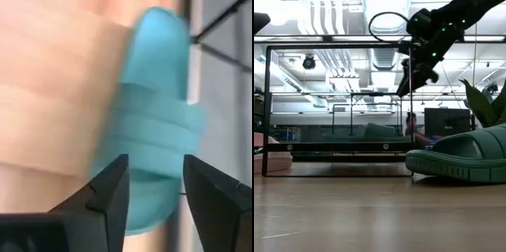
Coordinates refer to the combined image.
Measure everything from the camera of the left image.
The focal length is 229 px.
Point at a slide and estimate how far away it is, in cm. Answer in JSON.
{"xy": [152, 133], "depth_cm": 20.6}
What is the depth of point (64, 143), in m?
0.228
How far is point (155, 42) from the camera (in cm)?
26.6
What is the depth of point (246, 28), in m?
1.980
